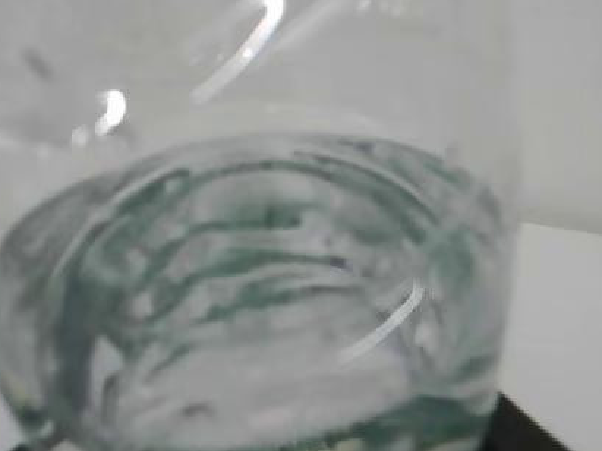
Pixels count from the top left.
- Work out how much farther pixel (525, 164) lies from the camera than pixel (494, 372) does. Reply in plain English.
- Approximately 11.1 cm.
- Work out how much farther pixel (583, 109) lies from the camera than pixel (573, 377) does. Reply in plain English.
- Approximately 7.6 cm.
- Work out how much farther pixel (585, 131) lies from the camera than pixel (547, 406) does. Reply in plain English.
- Approximately 9.7 cm.
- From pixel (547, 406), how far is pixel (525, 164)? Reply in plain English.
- roughly 17.0 cm
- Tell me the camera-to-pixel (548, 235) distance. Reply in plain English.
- Close to 43.9 cm.
